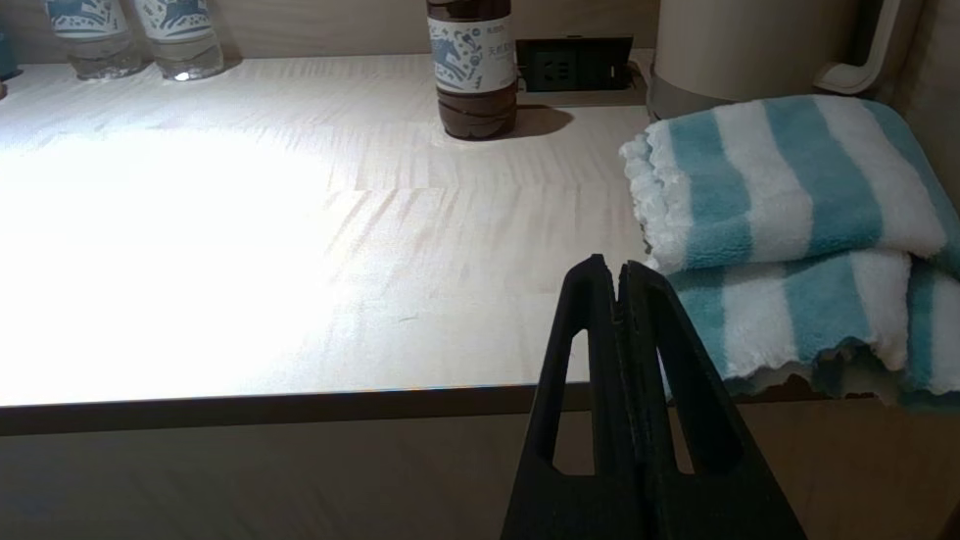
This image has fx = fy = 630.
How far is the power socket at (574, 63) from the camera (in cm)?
59.6
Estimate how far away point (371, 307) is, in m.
0.341
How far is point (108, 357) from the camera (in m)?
0.311
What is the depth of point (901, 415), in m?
0.317
